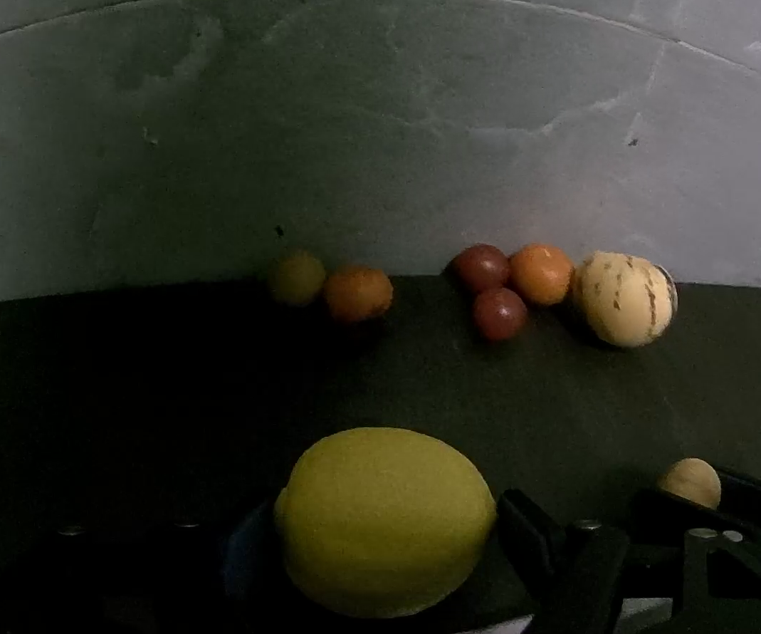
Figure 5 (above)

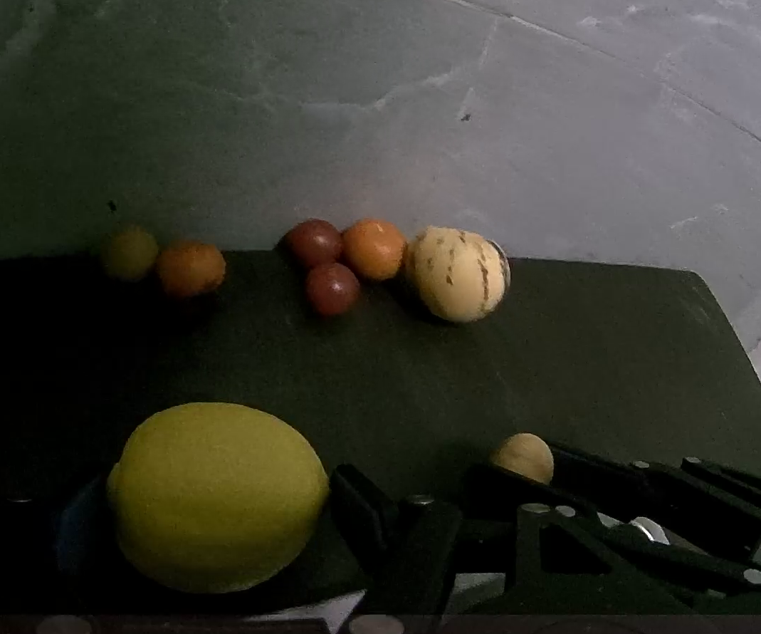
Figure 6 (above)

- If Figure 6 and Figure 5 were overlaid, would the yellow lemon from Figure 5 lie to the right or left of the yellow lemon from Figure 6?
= right
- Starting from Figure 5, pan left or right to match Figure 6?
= right
